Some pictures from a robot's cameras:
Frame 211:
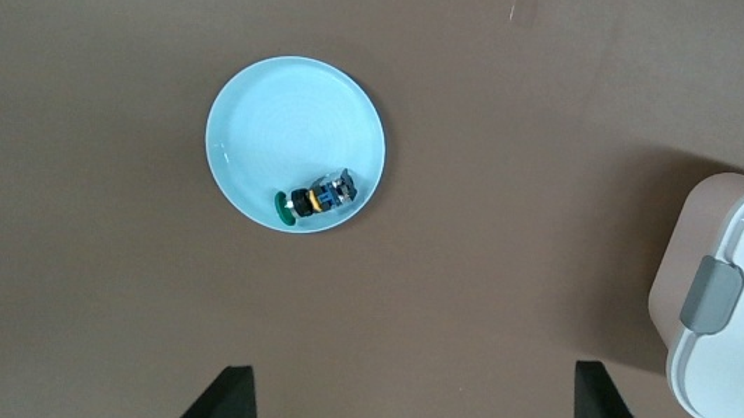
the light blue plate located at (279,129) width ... 0.19 meters
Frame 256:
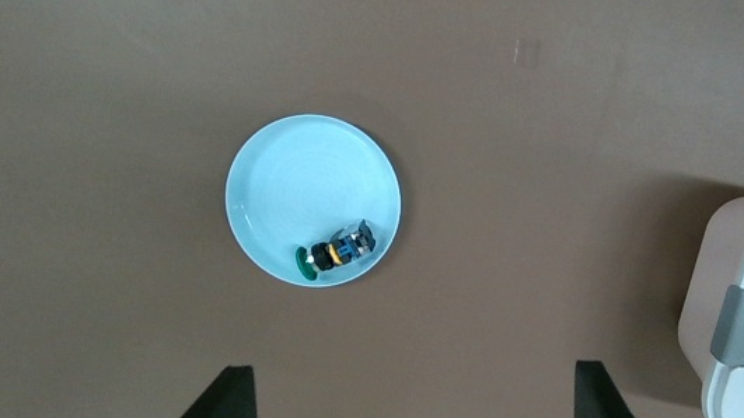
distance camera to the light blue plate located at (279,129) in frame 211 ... 0.57 meters
